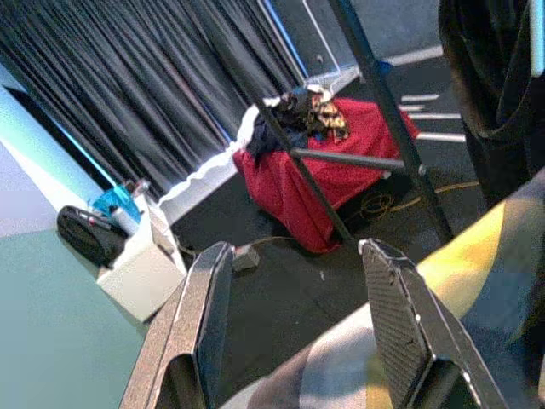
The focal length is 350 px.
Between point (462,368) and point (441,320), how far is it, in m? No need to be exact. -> Approximately 0.01m
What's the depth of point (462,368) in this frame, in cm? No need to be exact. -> Approximately 6cm
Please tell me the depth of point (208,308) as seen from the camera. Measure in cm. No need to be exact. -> Approximately 8cm
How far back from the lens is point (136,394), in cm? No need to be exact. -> Approximately 6cm
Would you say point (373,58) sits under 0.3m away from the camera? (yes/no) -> No
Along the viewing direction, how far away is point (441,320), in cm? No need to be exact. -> Approximately 7cm
